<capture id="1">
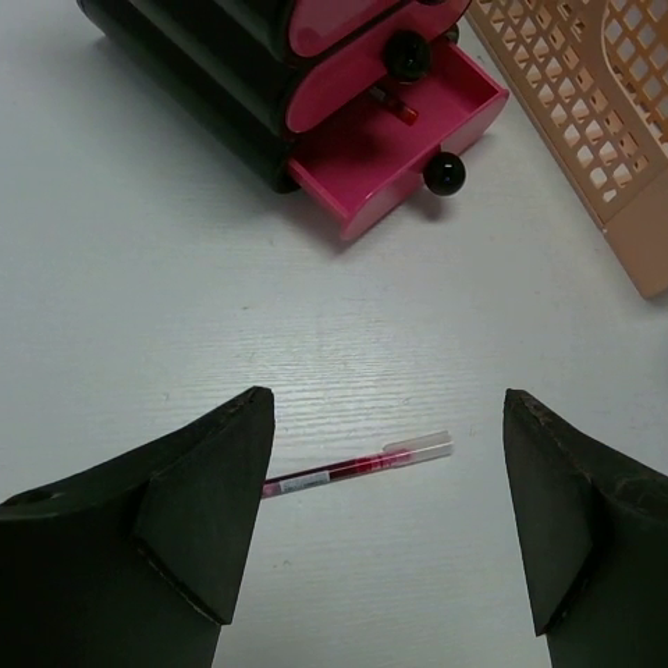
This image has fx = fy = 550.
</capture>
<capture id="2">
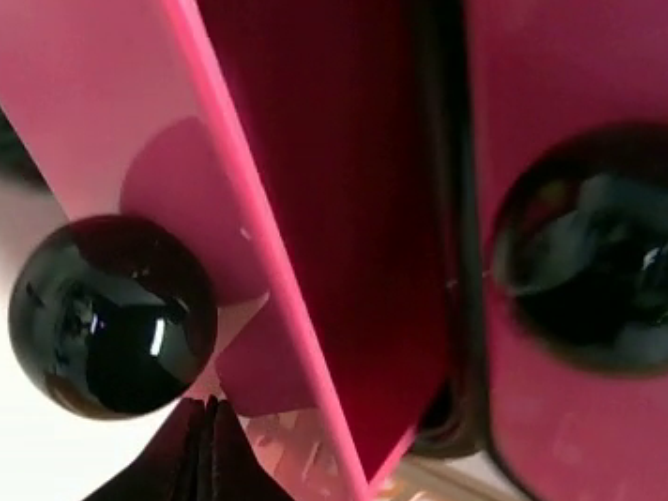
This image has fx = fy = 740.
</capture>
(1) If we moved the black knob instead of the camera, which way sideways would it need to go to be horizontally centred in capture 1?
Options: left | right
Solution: left
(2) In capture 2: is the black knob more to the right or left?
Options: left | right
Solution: left
